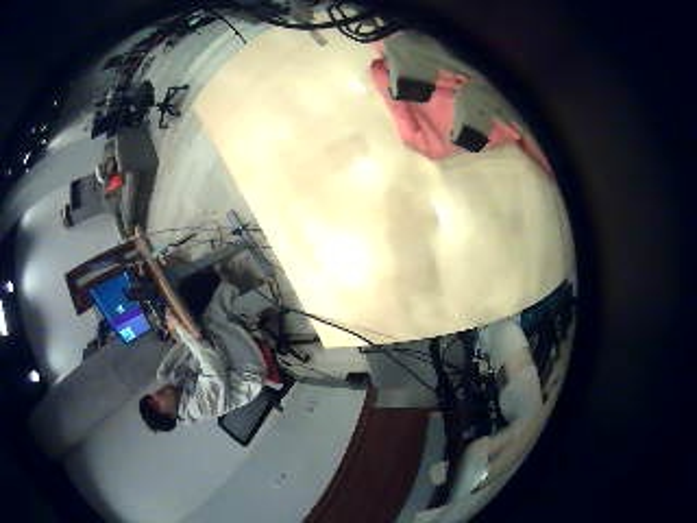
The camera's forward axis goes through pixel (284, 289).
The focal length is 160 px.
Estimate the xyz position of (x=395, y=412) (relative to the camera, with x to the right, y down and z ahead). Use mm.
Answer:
(971, 1086, 1028)

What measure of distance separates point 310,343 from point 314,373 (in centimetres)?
58.2

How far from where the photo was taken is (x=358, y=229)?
23.5 centimetres

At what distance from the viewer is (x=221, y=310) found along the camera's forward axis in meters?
0.979

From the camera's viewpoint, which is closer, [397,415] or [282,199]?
[282,199]

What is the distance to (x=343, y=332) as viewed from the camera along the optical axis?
34.2cm

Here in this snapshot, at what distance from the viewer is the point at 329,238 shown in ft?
0.876

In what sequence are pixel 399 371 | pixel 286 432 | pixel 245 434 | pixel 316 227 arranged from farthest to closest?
1. pixel 286 432
2. pixel 245 434
3. pixel 399 371
4. pixel 316 227

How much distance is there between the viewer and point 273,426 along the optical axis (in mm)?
1403

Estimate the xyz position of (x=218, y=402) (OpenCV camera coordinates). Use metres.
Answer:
(-0.365, 0.620, 0.749)

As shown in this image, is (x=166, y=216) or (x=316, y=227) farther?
(x=166, y=216)

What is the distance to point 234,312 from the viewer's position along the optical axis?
1051 mm

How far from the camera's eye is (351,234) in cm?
24.4

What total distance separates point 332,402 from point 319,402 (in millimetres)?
145

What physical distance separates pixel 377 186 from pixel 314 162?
105 mm

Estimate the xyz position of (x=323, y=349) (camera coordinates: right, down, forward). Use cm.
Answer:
(38.3, 59.7, 154.3)

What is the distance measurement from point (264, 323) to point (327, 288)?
4.866 ft

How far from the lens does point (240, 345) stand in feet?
3.226

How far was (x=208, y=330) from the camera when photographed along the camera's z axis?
91.8 cm

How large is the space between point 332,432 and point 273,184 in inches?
67.90

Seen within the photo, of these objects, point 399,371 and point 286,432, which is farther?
point 286,432

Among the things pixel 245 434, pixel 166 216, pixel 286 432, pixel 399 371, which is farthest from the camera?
pixel 166 216

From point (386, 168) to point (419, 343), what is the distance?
0.519 meters
